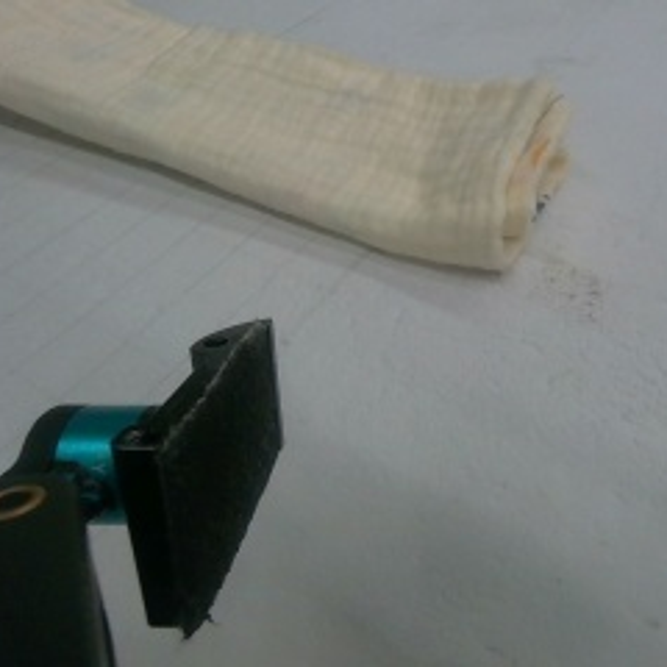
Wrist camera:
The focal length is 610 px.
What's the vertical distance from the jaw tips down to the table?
4.7 cm

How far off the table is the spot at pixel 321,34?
0.0 cm

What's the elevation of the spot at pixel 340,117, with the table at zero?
2.0 cm

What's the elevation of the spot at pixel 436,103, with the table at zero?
2.3 cm

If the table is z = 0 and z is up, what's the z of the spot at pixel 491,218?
2.0 cm

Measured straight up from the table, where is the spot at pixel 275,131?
1.8 cm

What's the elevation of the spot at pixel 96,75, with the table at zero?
1.9 cm

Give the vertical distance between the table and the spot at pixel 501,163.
2.2 cm

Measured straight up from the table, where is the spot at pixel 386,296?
0.0 cm

